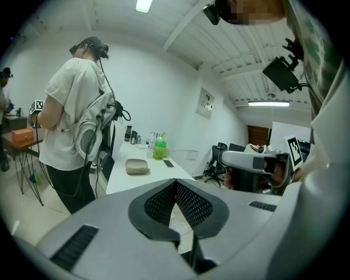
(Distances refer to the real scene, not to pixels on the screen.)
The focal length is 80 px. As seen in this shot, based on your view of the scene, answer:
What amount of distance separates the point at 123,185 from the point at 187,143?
4.710ft

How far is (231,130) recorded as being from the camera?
9.687 ft

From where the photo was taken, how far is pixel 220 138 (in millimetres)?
2598

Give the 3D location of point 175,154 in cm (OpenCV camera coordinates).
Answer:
(0.4, 29.8, 161.2)

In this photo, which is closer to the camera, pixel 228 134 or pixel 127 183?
pixel 127 183

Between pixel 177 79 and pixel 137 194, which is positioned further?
pixel 177 79

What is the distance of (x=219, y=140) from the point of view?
2600mm

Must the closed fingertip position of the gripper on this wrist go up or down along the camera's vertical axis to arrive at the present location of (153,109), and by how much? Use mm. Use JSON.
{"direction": "up", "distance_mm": 581}

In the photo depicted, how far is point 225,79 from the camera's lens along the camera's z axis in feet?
5.690

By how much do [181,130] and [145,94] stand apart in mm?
1021

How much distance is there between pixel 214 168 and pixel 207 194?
2290mm

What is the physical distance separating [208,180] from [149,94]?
2582 mm

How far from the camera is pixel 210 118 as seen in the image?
6.215 ft

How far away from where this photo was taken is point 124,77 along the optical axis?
1061 millimetres

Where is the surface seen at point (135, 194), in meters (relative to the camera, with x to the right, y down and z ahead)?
(-0.038, 0.053, 0.065)

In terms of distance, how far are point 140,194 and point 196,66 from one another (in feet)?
8.255

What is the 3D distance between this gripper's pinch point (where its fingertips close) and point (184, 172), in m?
0.688

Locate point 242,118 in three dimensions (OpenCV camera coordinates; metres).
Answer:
(3.297, -0.985, 3.367)

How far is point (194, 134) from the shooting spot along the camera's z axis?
173.4 centimetres

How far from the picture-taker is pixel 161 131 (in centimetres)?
157.4

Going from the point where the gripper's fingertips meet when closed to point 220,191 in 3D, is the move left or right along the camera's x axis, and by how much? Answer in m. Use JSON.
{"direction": "right", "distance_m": 0.038}

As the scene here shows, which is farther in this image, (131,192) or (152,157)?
(152,157)

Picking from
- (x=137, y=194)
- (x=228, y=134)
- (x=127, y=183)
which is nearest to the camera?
(x=137, y=194)

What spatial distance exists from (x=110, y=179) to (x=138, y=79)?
1.512m

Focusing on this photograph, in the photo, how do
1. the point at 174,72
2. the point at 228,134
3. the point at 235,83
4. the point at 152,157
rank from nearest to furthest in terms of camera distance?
the point at 152,157 < the point at 174,72 < the point at 235,83 < the point at 228,134

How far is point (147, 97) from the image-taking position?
1311 mm

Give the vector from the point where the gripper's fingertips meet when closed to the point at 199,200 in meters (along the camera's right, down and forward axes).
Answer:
(0.015, 0.005, -0.045)
